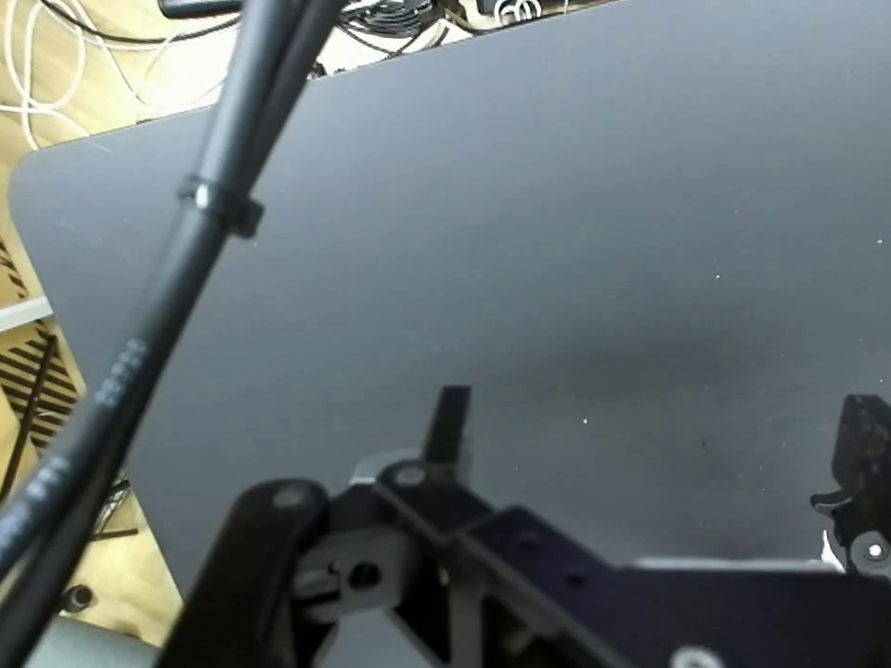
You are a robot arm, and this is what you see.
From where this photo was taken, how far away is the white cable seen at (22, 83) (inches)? ~60.8 inches
